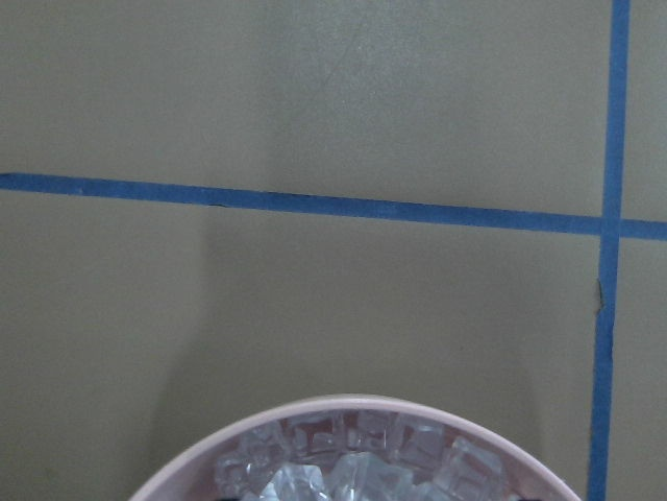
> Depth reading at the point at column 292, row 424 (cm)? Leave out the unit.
21.0
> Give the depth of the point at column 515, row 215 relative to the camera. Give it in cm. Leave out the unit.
26.1
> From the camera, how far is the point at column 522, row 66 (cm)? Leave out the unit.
26.6
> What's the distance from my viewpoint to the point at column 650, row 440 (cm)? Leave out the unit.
25.5
